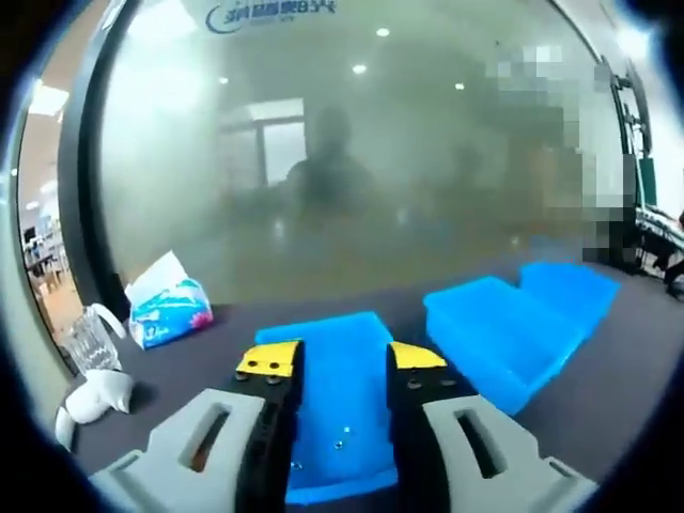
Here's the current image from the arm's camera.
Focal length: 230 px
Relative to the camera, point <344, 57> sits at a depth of 28 centimeters.
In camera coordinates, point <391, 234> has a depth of 39 centimeters.
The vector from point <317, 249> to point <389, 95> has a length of 29 centimeters.
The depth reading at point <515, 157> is 39 centimeters.
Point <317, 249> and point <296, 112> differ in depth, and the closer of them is point <296, 112>.
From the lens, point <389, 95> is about 31 centimeters away.
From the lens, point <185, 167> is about 28 centimeters away.
